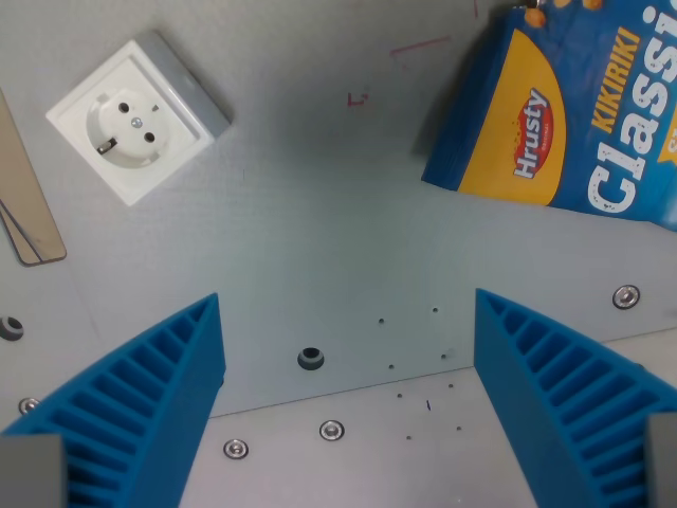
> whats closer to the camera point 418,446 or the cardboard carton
Not found
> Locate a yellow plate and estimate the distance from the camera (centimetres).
Yellow plate not visible
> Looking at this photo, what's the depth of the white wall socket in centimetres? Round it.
34 cm
